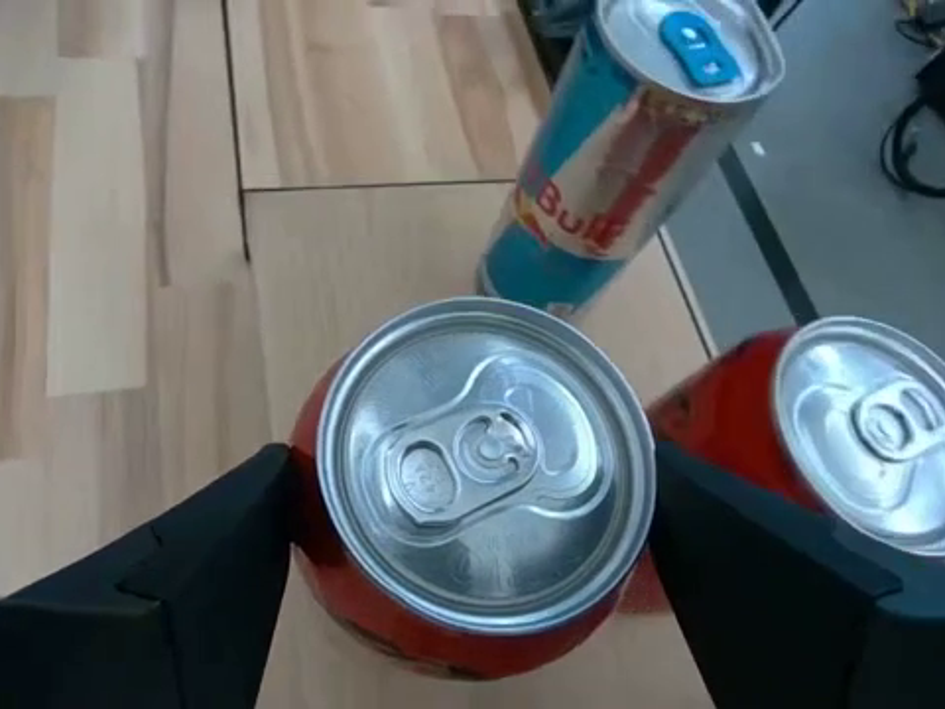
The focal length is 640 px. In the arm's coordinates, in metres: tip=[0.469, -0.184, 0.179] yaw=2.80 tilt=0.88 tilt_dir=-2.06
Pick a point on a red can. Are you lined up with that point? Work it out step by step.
Red can: pixel (469, 463)
Spot straight below the gripper: (477, 466)
Gap right in the picture ≈ -0.005 m
Gap up in the picture ≈ -0.004 m
Picture right, in the arm's axes = (cos(yaw), sin(yaw)) = (cos(2.80), sin(2.80)) = (-0.942, 0.335)
Picture up, in the arm's axes = (-sin(yaw), cos(yaw)) = (-0.335, -0.942)
Move = gap right * picture right + gap up * picture up = -0.005 * (-0.942, 0.335) + (-0.004) * (-0.335, -0.942) = (0.006, 0.002) m
Goal = tip + move = (0.469, -0.184) + (0.006, 0.002) = (0.475, -0.182) m
Distance to move = sqrt(0.006^2 + 0.002^2) = 0.006 m
Lined up (within 0.02 m)? 0.006 < 0.02, so yes
